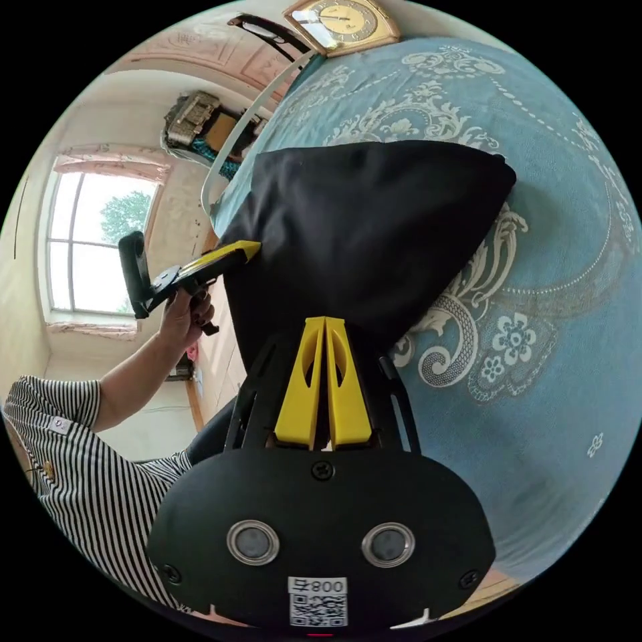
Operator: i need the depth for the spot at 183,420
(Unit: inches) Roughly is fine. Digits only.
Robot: 98
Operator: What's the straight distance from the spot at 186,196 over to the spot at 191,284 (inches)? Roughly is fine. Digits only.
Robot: 111
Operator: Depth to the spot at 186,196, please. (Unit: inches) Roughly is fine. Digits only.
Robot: 69
